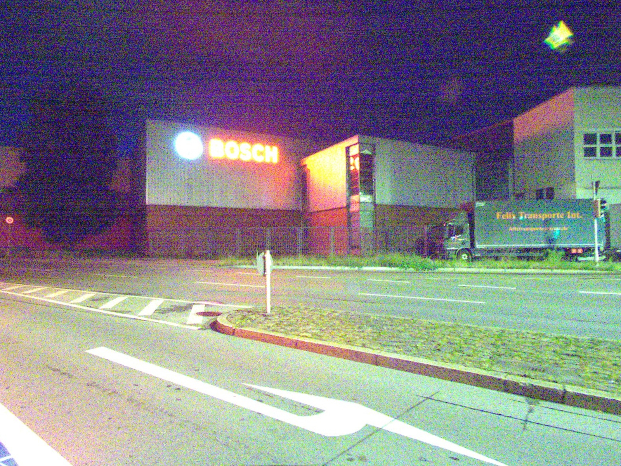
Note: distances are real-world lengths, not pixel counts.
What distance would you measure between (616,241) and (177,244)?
32.2 meters

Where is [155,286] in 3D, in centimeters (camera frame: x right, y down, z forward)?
(-501, 167, 1218)

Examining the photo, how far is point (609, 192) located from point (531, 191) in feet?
16.3

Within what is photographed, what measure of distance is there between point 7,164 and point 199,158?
23419mm

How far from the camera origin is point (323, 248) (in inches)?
1408

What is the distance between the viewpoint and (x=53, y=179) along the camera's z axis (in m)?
34.6

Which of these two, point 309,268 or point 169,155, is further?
point 169,155

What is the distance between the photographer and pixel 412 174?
112ft

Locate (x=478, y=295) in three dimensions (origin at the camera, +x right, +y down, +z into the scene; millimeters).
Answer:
(4224, 1537, 10164)

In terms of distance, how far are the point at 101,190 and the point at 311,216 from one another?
2195 centimetres

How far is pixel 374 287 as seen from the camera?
466 inches

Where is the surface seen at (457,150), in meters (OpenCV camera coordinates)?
(13.55, -7.48, 37.11)

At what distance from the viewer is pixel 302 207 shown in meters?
39.7

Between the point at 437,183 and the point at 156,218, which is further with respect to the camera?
the point at 437,183

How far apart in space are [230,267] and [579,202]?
69.0ft

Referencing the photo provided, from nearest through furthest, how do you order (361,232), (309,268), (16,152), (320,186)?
1. (309,268)
2. (361,232)
3. (320,186)
4. (16,152)

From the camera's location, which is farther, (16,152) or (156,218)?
(16,152)

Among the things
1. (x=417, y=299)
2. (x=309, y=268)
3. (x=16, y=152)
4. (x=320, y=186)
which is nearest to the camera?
(x=417, y=299)

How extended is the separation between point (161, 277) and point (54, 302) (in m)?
6.18

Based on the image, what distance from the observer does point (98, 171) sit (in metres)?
36.5

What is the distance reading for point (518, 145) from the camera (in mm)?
33614

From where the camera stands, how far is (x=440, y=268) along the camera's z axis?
61.4ft

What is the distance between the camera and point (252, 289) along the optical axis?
36.9 ft
